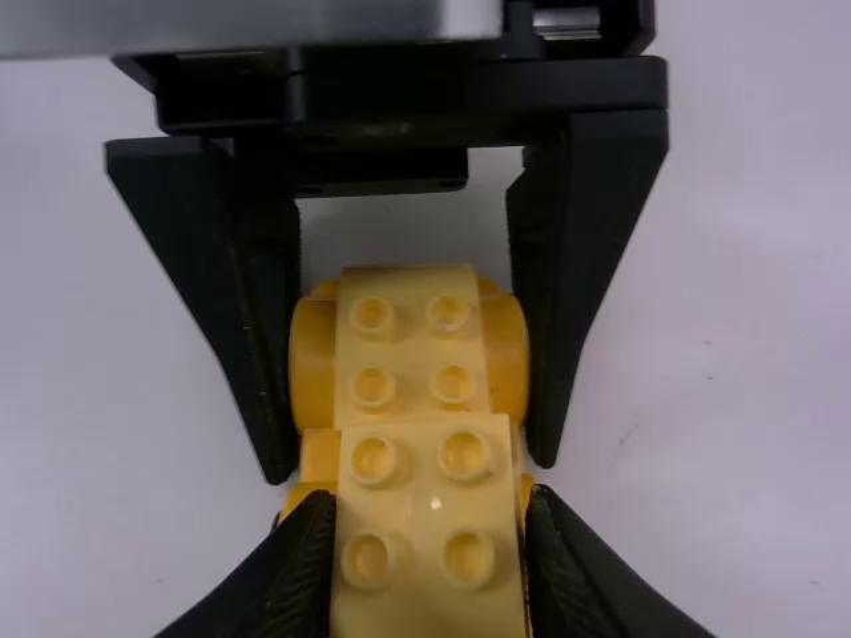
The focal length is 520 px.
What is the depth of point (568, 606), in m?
0.07
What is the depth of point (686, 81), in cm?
21.4
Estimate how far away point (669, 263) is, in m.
0.17
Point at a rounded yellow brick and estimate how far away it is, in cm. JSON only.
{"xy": [468, 558], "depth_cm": 8.3}
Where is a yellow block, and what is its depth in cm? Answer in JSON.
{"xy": [427, 550], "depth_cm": 8.4}
